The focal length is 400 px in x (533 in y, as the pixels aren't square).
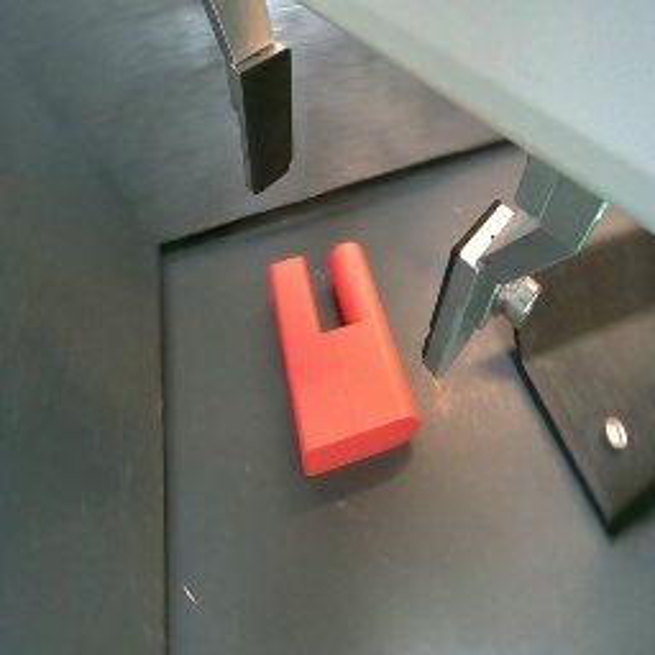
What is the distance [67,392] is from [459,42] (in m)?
0.200

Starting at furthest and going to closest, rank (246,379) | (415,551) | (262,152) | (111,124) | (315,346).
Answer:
(111,124) → (246,379) → (315,346) → (415,551) → (262,152)

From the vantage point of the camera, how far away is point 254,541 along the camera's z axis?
198 mm

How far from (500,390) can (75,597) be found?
0.718 feet

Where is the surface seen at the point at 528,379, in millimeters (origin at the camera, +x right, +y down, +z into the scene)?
(118, 21, 225)

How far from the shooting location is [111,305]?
0.768 feet

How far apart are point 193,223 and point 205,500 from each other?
15.4cm

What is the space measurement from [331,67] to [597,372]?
0.235m

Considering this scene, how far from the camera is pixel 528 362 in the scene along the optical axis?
228 millimetres

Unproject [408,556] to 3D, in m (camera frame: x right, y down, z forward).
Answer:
(0.042, 0.081, 0.191)

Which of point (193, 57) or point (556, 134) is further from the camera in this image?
point (193, 57)

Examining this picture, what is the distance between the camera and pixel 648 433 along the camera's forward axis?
0.204 metres

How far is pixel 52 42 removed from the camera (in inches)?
10.62

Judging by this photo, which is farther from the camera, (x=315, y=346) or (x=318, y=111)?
(x=318, y=111)

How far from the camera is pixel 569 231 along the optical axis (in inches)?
3.45

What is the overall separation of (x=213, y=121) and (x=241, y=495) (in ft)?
0.652

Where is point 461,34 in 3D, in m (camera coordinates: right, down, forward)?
(0.023, -0.036, 0.065)

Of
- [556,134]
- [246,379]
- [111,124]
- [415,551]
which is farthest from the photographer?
[111,124]

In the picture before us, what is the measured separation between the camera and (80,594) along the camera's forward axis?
6.22 inches

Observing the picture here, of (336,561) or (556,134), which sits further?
(336,561)

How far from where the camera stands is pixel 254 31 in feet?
0.484

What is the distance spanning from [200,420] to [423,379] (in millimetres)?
131

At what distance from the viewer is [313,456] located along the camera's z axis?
0.198 meters
